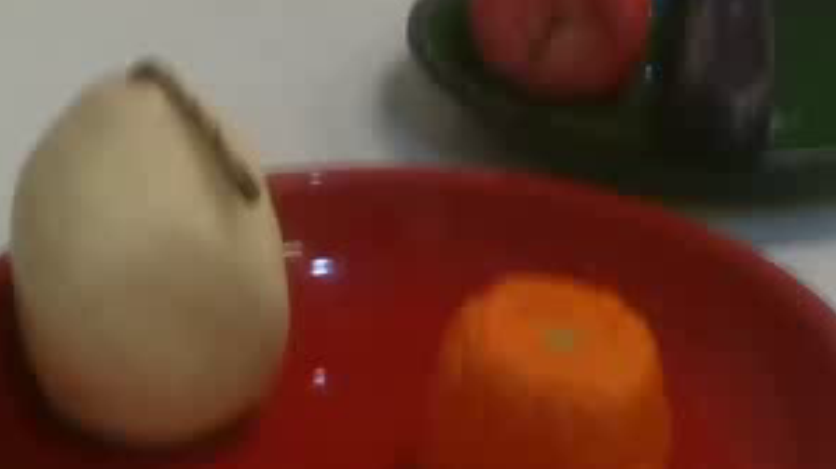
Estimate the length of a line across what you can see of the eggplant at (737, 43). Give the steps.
Physical span ≈ 3.3 cm
Edges: (677, 38), (771, 47)
Span in the image = √((771 - 677)² + (47 - 38)²) = 94 px
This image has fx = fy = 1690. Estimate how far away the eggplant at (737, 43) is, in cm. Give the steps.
Depth = focal length × physical span / span in the image = 1690 × 3.3 / 94 = 59.3 cm
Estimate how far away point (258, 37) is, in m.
0.692
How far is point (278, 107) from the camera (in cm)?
63.3
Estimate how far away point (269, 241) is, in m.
0.426
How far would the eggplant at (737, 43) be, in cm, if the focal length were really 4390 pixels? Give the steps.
Depth = focal length × physical span / span in the image = 4390 × 3.3 / 94 = 154.1 cm
